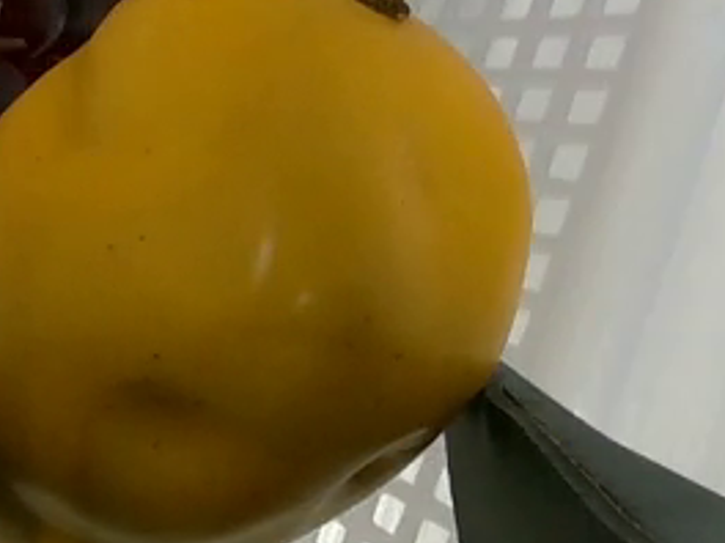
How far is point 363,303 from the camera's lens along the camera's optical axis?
0.105 metres

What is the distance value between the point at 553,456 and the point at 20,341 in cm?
5.5

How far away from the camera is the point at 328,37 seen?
0.107m

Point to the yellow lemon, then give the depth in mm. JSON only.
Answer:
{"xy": [234, 248], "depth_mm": 101}

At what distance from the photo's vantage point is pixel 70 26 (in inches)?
7.73

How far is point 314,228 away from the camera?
10.2 centimetres

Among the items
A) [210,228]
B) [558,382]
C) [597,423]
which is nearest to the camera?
[210,228]

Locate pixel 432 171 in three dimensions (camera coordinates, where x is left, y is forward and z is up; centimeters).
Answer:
(-0.7, 10.9, 1.0)

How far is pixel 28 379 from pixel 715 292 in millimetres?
250

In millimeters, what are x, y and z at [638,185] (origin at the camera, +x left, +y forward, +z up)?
(-46, 189, 15)

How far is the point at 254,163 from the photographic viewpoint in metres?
0.102

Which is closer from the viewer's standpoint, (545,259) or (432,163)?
(432,163)

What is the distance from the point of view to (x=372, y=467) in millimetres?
120

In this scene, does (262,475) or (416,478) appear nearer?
(262,475)

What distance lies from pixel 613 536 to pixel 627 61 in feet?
0.395

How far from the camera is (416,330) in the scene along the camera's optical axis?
4.31 inches

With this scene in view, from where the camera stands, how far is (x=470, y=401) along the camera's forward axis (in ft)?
0.435

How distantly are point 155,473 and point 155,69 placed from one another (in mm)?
41
